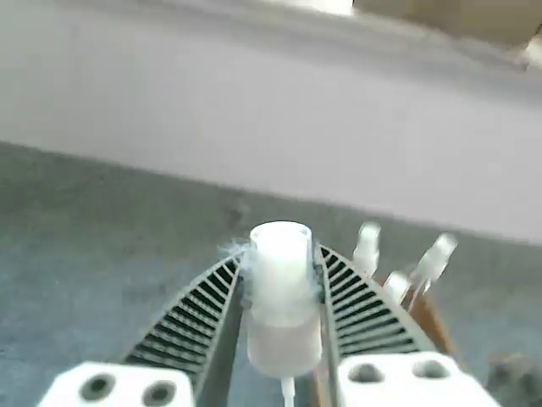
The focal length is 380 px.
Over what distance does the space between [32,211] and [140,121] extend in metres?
0.206

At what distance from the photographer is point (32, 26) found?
543 mm

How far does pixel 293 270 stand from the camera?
0.117m

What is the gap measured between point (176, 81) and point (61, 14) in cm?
17.5

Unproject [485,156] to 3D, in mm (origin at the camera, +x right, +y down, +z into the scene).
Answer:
(334, -73, 597)

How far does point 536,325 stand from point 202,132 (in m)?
0.574

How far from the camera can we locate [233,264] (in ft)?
0.421

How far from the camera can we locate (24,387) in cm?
35.9

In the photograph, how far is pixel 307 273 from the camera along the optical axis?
0.119 meters

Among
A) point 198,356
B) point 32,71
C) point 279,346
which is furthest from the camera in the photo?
point 32,71

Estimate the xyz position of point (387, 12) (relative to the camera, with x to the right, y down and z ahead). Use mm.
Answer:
(143, -234, 471)

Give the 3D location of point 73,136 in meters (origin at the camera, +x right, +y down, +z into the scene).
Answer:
(-0.332, -0.112, 0.647)

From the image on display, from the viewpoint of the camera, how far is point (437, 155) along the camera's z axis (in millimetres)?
604

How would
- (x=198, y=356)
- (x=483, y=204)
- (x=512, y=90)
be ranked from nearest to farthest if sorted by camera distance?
1. (x=198, y=356)
2. (x=512, y=90)
3. (x=483, y=204)

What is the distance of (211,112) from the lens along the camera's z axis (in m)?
0.599

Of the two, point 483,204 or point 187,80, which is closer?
point 187,80

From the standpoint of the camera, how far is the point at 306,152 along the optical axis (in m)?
0.624

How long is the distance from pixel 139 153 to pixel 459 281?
55.6cm

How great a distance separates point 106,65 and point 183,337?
578mm

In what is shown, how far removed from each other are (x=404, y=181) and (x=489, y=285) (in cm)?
20.4

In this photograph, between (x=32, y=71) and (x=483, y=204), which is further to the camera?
(x=483, y=204)

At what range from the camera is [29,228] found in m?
0.514

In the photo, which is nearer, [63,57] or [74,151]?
[63,57]
